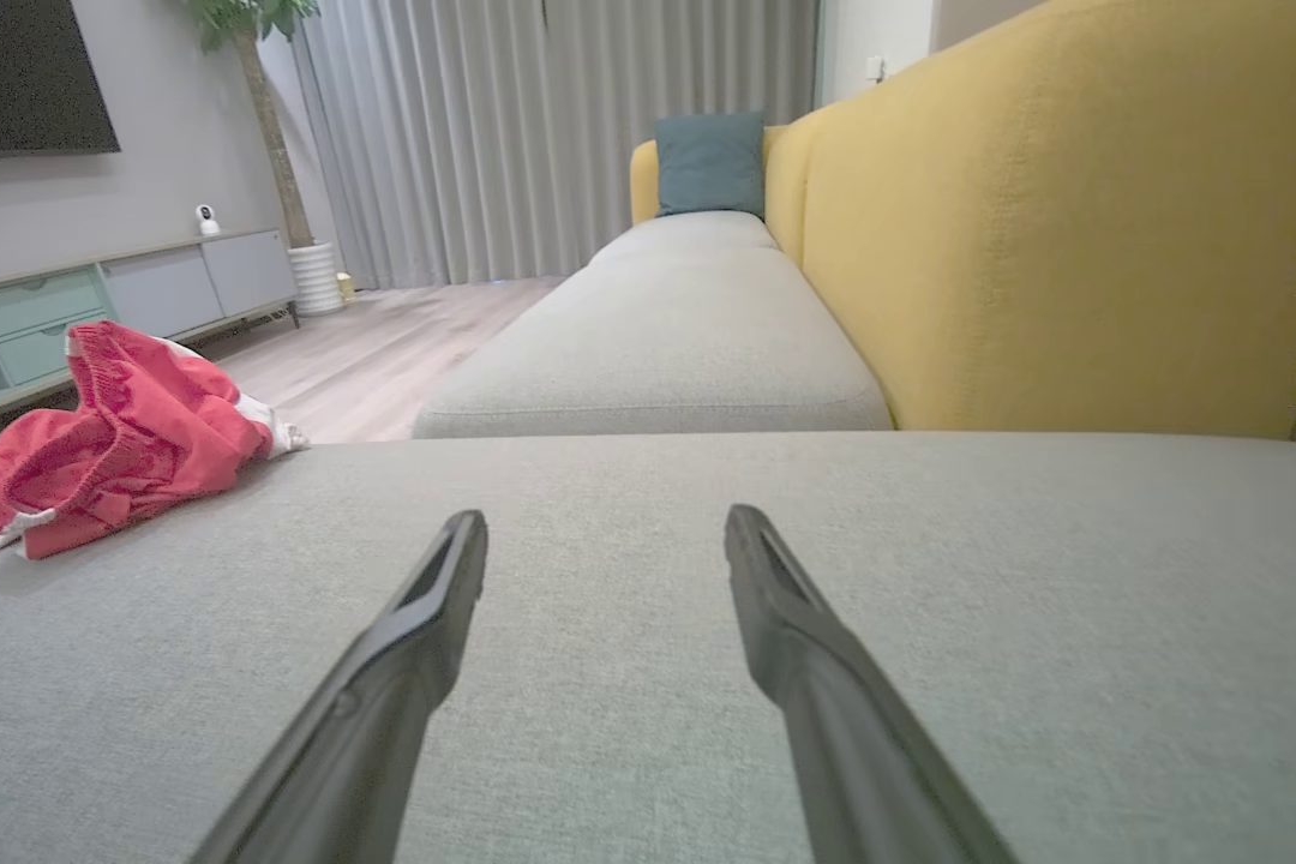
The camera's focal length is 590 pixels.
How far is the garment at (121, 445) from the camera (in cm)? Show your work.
True span: about 15.3 cm
Opposite edges: (75, 326), (150, 519)
Span in the image = sqrt((150 - 75)^2 + (519 - 326)^2) = 207 px
Distance from the camera = focal length * true span / span in the image = 590 * 15.3 / 207 = 43.6 cm
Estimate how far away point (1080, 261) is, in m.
0.450
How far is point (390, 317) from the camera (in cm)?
305.9
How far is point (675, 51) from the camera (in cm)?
313.8
